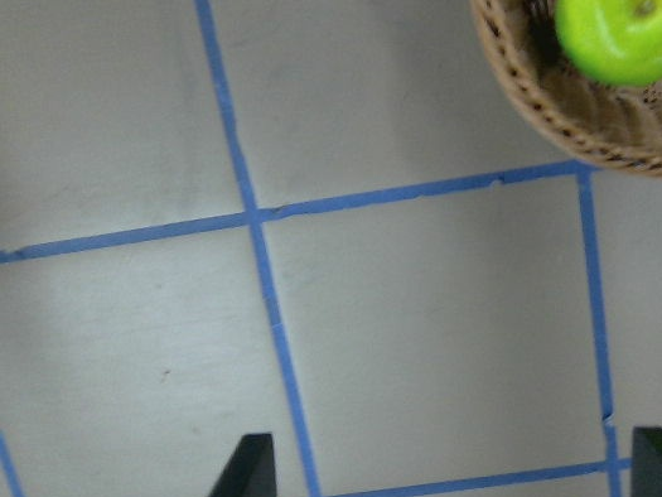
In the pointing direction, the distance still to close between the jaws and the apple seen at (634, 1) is 17 centimeters.
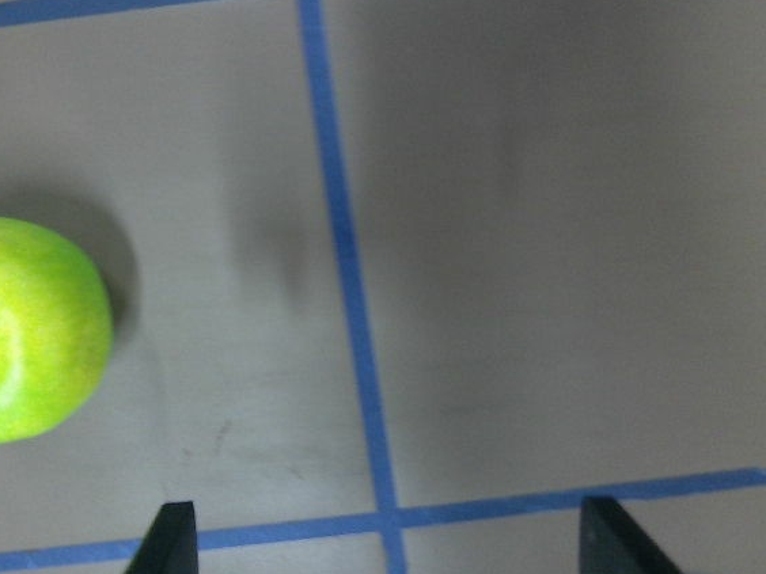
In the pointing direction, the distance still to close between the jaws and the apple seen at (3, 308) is 6 centimeters.
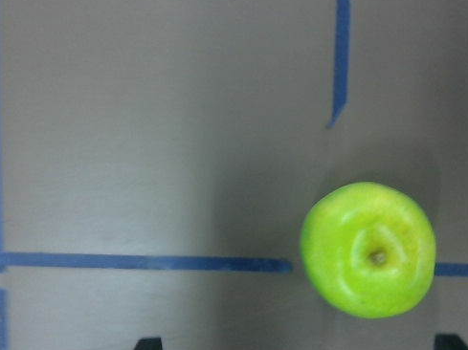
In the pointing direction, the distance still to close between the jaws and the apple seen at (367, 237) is 11 centimeters.
